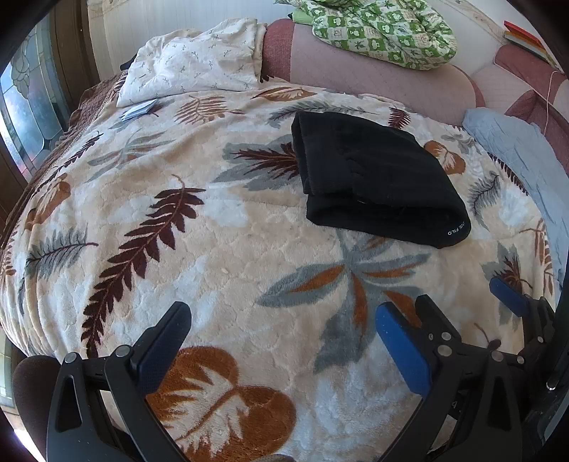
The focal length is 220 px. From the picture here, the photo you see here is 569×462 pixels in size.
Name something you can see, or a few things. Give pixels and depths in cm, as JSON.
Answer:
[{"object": "black pants", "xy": [377, 177], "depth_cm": 17.4}, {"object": "leaf-print blanket", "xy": [221, 249], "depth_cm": 18.5}]

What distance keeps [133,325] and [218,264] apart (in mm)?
93

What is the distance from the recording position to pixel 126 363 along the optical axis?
0.058m

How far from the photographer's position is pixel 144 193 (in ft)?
0.690

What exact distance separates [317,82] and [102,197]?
22.15 inches

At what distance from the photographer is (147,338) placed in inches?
2.95

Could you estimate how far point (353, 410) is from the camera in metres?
0.119

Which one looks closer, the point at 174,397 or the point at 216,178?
the point at 174,397

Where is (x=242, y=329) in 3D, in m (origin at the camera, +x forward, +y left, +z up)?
(0.150, 0.030, -0.066)

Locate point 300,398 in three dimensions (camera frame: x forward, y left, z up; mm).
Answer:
(124, -12, -112)

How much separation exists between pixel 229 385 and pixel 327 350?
0.247ft

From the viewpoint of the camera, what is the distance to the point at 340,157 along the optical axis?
7.49 inches

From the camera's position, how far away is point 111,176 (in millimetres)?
199

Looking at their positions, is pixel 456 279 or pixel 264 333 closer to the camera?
pixel 264 333

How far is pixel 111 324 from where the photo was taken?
134mm

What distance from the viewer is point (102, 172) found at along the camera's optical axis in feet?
0.785

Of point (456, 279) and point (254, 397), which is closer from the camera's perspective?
point (254, 397)

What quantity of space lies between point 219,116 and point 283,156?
0.158m
